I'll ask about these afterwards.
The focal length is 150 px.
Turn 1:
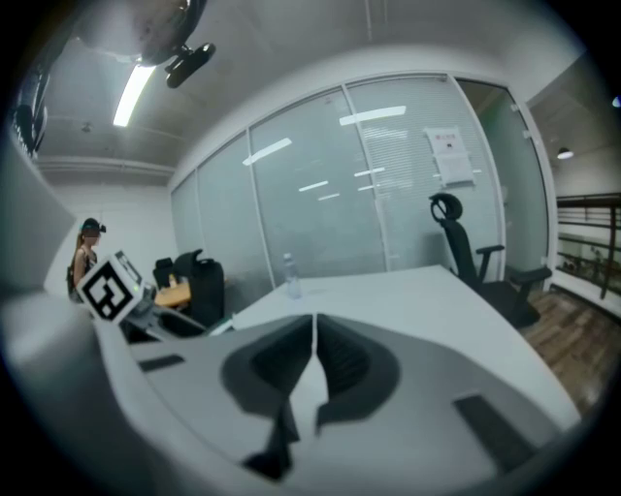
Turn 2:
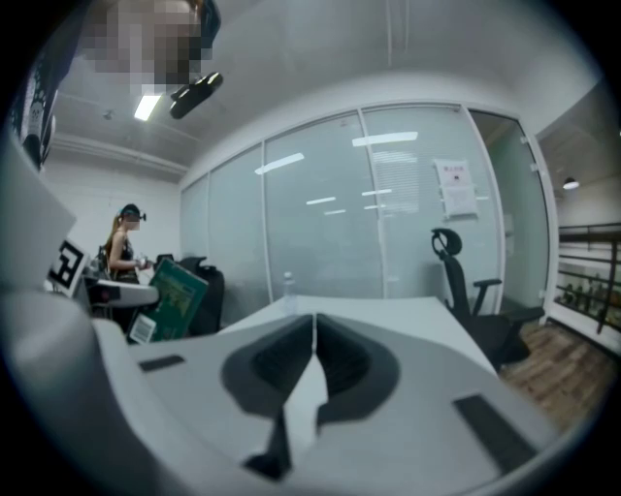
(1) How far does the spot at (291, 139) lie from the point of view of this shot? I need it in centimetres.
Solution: 131.2
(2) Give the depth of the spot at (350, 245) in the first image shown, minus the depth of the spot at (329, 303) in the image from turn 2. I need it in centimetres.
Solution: 28.7
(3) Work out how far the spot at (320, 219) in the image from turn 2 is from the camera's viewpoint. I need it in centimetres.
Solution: 122.1
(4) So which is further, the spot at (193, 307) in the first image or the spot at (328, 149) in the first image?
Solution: spot at (328, 149) in the first image
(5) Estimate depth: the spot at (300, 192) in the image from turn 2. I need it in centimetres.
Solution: 128.5
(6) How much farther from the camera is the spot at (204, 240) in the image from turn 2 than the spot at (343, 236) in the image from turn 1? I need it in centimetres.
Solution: 73.2
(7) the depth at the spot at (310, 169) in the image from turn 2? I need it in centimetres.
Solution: 124.1
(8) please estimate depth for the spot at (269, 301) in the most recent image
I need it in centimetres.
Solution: 144.8
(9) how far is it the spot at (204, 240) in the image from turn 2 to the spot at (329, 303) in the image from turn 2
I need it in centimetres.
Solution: 205.9
